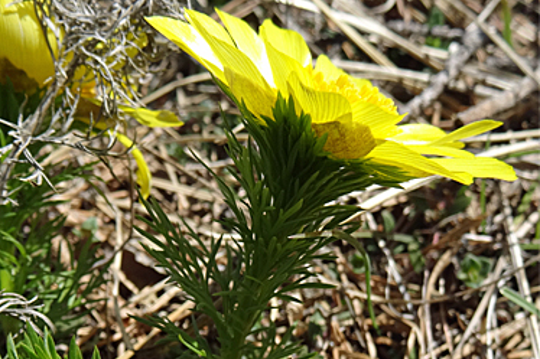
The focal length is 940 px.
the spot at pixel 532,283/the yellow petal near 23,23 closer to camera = yellow petal near 23,23
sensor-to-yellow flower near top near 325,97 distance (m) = 0.131
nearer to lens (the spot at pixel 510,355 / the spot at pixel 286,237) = spot at pixel 286,237
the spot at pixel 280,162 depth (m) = 0.144
